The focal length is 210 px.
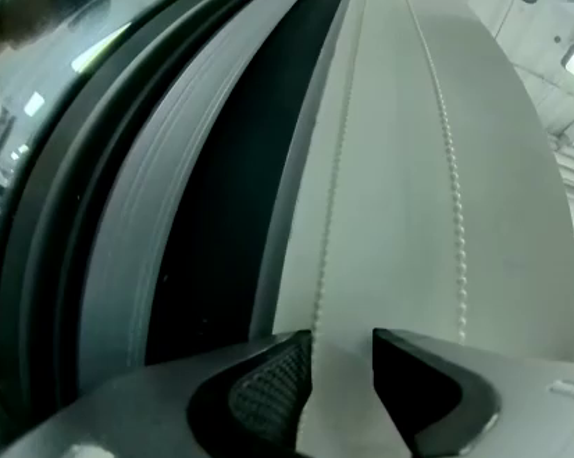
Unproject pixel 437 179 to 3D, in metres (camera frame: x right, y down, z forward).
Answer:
(0.101, -0.035, 0.117)

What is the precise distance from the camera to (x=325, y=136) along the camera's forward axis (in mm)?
139

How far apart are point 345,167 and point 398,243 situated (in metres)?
0.061

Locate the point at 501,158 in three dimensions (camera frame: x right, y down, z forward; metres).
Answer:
(0.165, -0.059, 0.106)

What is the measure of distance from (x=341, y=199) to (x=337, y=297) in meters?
0.061

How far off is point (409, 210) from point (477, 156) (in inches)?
3.13

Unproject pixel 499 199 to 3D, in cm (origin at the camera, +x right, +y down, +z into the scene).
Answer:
(15.1, -2.3, 10.2)

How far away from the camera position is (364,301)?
0.364ft

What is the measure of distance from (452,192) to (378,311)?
96mm

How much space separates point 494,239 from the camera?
0.098 m

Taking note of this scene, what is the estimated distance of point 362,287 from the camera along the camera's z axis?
11.3cm

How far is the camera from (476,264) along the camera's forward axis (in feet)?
0.326

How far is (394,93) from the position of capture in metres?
0.139

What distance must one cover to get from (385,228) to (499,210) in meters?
0.092

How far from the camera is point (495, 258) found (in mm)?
96

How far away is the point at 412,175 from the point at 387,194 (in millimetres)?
24

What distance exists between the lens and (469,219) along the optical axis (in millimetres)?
106

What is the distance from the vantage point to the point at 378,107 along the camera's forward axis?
13.8cm
